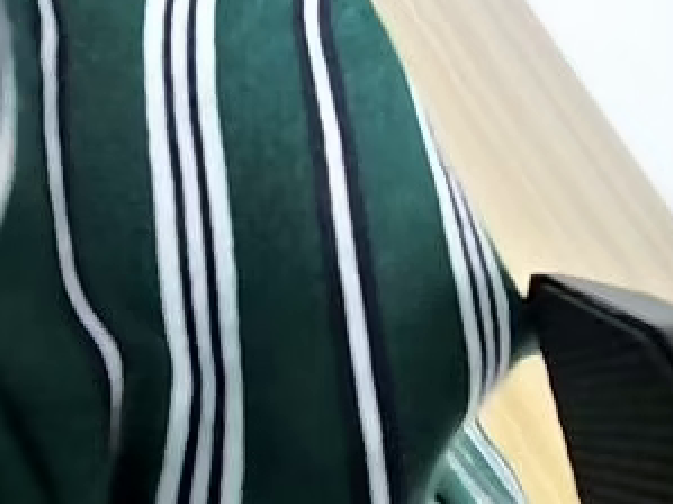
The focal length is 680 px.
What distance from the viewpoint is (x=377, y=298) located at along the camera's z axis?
93mm

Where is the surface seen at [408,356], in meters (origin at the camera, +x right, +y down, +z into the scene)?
(0.009, 0.013, 0.089)

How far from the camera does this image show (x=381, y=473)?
85 mm

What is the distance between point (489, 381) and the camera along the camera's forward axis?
0.297ft

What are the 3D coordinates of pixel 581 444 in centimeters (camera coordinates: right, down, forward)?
(2.8, 2.2, 8.5)

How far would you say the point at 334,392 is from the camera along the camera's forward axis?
0.088 meters

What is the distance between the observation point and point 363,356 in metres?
0.089

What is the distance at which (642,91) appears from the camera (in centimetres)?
63.7

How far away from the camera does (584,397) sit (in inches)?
3.35

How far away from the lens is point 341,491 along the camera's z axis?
8.4 cm

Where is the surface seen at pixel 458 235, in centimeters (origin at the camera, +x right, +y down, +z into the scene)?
(1.6, -0.2, 9.8)

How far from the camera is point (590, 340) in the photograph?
0.084 m
